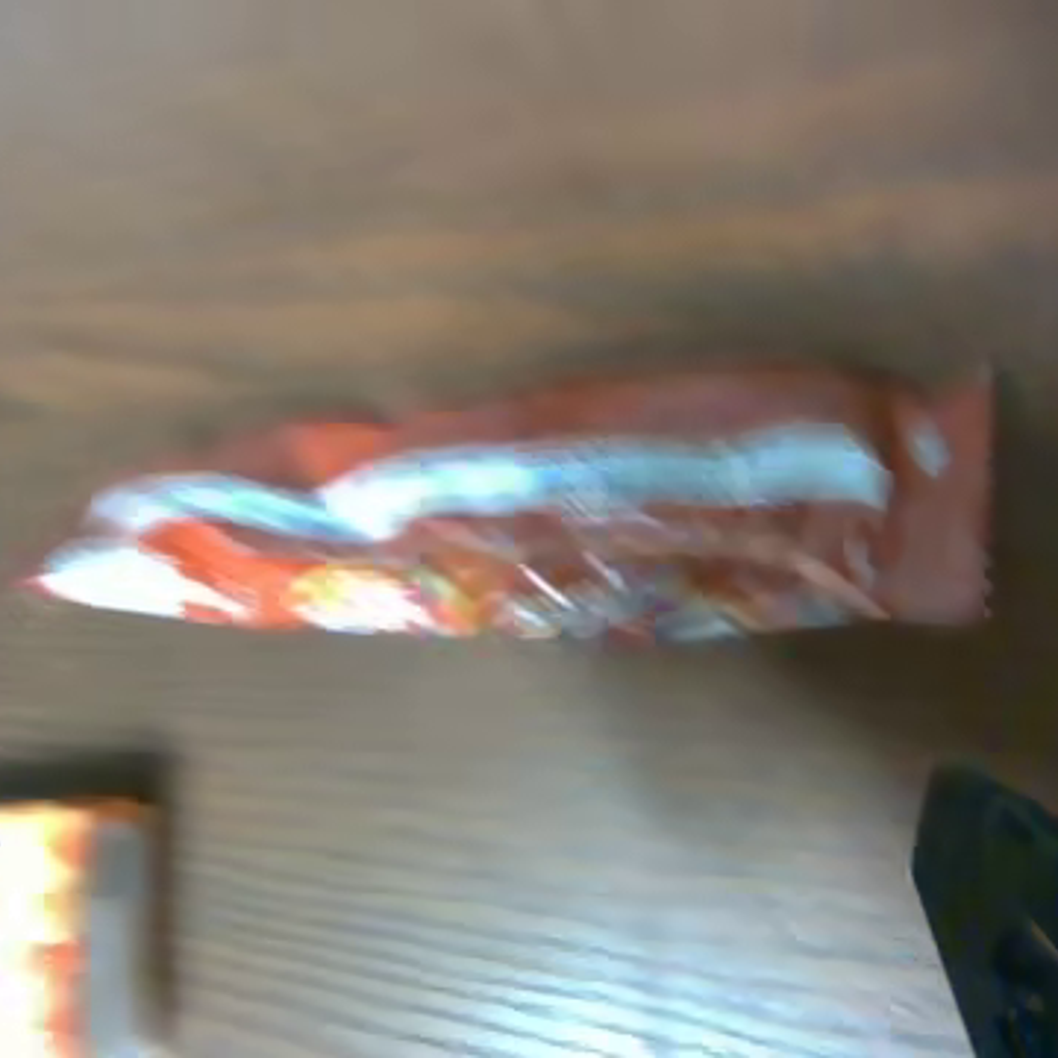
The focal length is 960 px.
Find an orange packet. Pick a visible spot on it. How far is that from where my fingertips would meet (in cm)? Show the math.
Where the fingertips would meet: at (410, 875), depth ≈ 9.5 cm
Orange packet: at (542, 545), depth ≈ 18.3 cm
Forward = object depth − fingertip depth = 18.3 − 9.5 = 8.8 cm
Right of the fingertips ≈ 2.5 cm
Down from the fingertips ≈ -3.1 cm
Straight-line distance = √(forward² + right² + down²) = √(8.8² + 2.5² + (-3.1)²) = 9.7 cm
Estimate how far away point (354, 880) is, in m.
0.190
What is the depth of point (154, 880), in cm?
21.3
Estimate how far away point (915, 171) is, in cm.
16.8
